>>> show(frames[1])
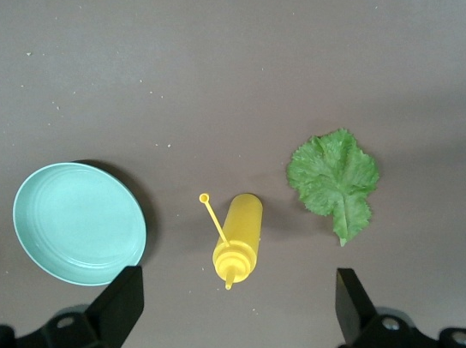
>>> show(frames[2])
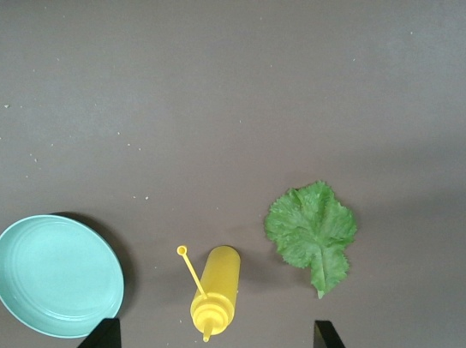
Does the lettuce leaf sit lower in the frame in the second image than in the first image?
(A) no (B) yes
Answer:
(B) yes
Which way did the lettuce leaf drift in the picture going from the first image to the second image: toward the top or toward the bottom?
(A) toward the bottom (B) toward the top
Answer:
(A) toward the bottom
